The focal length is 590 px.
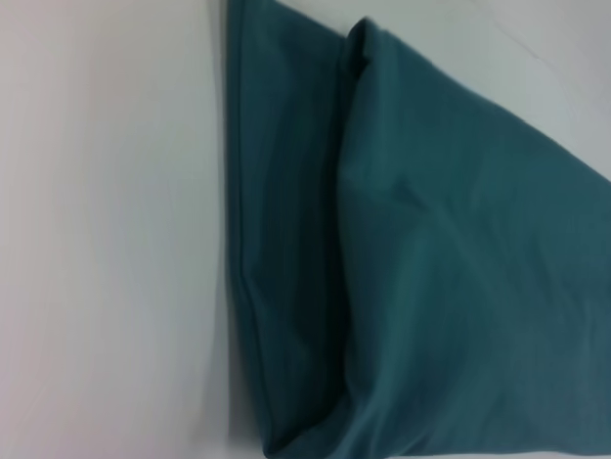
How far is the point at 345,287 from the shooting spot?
25.8 centimetres

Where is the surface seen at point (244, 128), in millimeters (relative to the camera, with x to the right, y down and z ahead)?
(-26, -43, 253)

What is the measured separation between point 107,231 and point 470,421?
0.656 ft

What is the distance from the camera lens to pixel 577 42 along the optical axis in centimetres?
63.5

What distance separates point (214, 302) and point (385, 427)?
0.093 m

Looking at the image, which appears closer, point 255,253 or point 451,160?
point 255,253

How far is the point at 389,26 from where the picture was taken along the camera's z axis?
1.203 feet

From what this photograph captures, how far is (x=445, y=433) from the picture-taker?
27.9 centimetres

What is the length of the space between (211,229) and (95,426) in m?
0.081

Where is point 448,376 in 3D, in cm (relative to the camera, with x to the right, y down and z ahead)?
(6.7, 6.9, 28.3)

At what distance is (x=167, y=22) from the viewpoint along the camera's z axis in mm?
244

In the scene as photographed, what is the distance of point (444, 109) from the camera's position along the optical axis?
367mm

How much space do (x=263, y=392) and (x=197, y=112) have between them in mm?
113

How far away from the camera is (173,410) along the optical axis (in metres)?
0.194

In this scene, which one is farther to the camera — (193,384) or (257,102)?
(257,102)

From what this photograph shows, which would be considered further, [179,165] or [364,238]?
[364,238]

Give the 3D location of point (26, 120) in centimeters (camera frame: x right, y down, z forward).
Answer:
(-8.8, -3.4, 18.9)

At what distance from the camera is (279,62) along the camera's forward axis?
10.99 inches

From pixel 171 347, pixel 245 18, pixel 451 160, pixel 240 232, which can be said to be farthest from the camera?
pixel 451 160

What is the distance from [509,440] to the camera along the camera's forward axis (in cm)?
32.2

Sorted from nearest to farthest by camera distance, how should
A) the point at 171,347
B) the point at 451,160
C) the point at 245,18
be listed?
the point at 171,347
the point at 245,18
the point at 451,160

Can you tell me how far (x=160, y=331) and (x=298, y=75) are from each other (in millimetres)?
144

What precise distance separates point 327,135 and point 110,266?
12.6 cm
